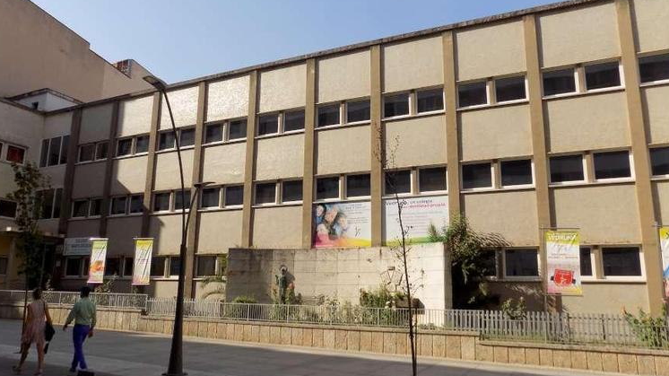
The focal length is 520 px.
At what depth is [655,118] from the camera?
65.9 feet

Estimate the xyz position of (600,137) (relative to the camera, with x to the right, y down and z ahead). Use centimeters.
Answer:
(1042, -198, 2081)

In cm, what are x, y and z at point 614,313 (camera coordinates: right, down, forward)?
(1001, 449, 1909)

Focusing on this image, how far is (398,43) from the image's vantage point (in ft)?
83.4

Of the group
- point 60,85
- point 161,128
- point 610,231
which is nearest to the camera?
point 610,231

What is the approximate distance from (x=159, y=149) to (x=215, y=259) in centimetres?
822

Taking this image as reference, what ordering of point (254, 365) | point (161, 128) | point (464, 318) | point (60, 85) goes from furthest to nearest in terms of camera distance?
1. point (60, 85)
2. point (161, 128)
3. point (464, 318)
4. point (254, 365)

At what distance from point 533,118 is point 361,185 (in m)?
8.11

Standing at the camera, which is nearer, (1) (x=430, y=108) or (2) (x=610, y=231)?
(2) (x=610, y=231)

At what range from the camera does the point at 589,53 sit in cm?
2162

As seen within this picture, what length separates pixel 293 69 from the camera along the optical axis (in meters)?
28.0

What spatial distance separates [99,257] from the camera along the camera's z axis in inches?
984

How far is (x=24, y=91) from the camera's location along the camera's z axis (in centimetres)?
3755

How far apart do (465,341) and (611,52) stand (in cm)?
1341

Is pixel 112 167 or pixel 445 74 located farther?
pixel 112 167

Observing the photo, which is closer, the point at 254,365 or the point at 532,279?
the point at 254,365

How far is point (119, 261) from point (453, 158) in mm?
20177

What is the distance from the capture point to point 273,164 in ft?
89.5

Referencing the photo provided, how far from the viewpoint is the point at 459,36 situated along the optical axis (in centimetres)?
2414

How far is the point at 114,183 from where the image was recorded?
31875 millimetres

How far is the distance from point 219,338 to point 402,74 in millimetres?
14580

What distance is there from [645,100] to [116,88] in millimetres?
41497

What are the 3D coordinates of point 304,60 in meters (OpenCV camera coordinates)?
(-1.62, -6.82, 27.60)
